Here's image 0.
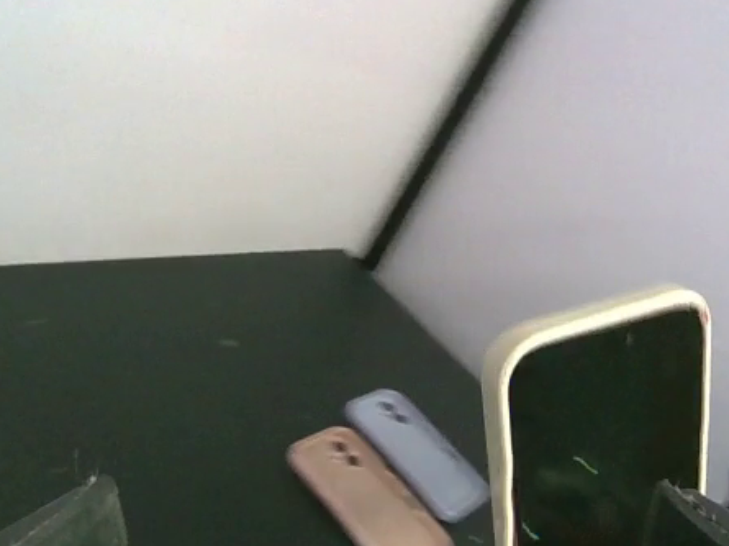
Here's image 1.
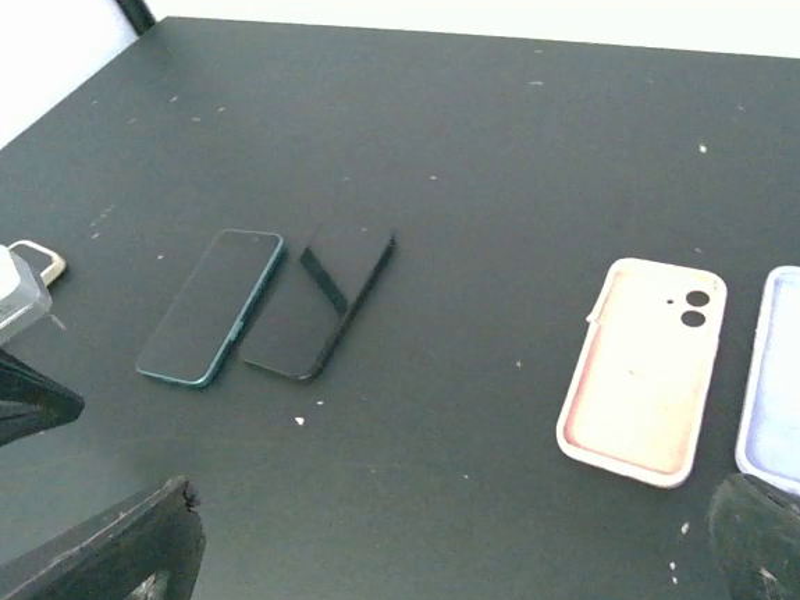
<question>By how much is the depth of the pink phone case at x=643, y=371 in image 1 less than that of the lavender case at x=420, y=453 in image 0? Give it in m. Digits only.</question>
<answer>0.309</answer>
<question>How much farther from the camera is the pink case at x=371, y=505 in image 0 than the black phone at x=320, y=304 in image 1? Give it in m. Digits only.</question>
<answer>0.144</answer>
